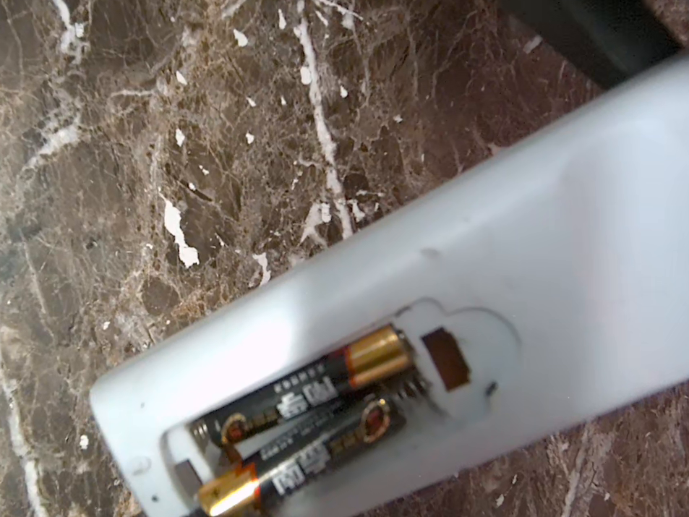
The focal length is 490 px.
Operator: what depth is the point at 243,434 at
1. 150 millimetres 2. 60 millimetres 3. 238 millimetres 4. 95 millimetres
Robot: 4.
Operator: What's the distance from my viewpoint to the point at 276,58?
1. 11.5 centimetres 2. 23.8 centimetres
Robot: 2.
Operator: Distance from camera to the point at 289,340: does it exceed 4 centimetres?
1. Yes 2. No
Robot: 1.
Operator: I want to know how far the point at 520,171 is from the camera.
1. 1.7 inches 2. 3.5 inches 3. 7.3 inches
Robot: 2.
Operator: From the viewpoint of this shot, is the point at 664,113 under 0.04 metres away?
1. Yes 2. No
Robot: 2.
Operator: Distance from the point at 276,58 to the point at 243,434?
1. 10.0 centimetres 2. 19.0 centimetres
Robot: 2.
